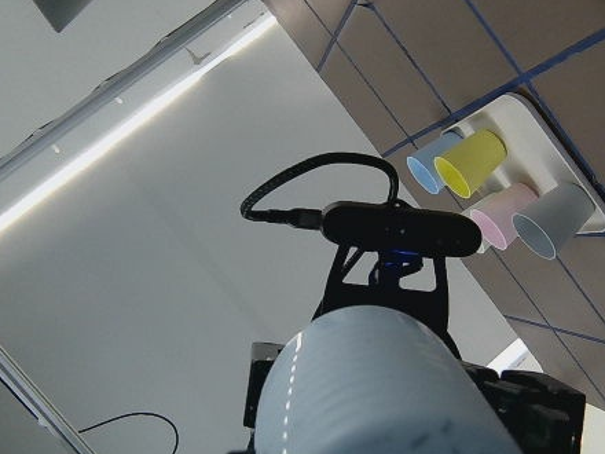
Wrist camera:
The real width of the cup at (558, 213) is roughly 64 millimeters.
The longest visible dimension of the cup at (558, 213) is 104 millimeters.
